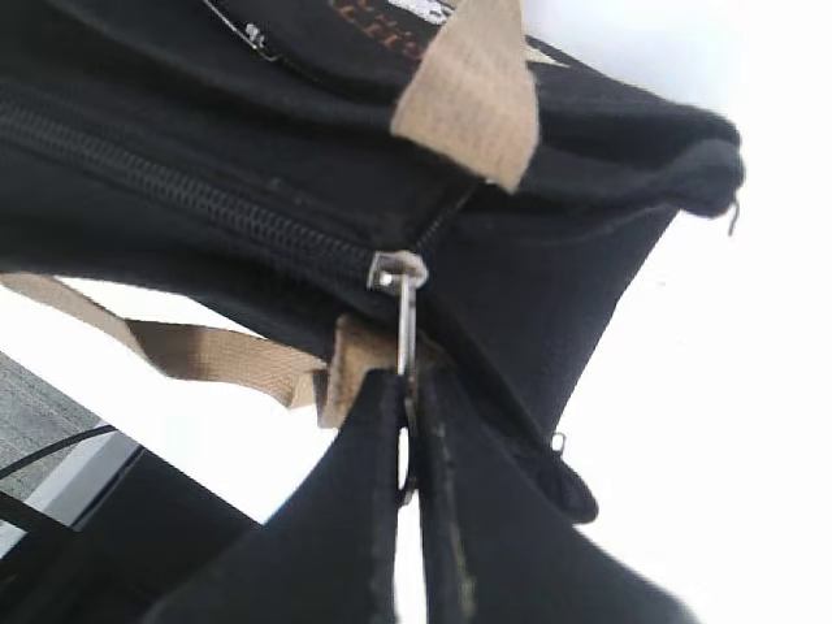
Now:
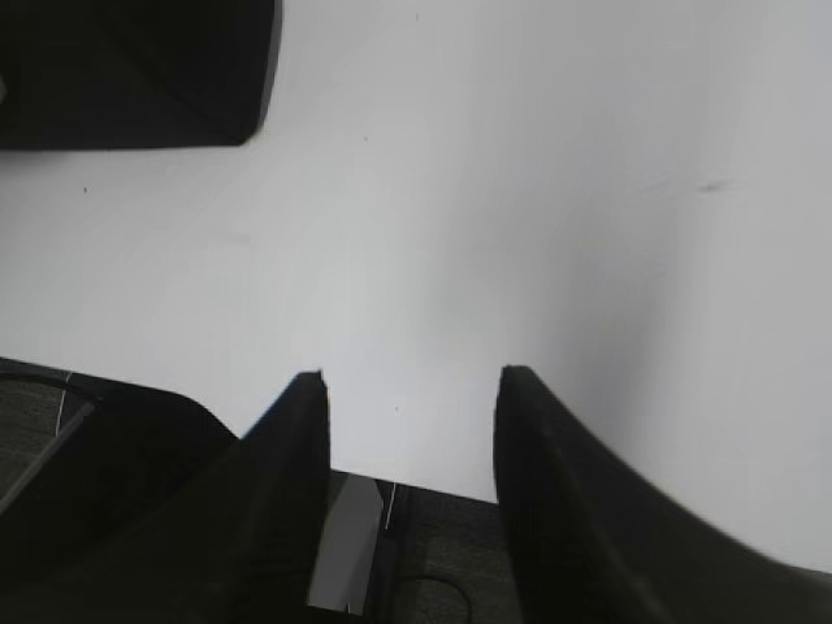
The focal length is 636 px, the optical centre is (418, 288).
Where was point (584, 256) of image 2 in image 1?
out of view
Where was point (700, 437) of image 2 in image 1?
out of view
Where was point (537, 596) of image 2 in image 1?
on the gripper
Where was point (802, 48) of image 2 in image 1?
out of view
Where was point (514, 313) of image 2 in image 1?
out of view
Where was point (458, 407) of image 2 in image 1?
out of view
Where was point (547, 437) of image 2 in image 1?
on the gripper
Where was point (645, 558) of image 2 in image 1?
on the gripper
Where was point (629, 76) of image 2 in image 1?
out of view
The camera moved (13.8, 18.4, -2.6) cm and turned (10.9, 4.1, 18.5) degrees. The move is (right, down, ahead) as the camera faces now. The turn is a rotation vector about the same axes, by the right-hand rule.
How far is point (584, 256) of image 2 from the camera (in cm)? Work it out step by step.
Same point in image 1: out of view, so can't triangulate
Estimated depth ~ 31.8 cm
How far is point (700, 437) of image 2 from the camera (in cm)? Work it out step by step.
Same point in image 1: out of view, so can't triangulate
Estimated depth ~ 31.9 cm
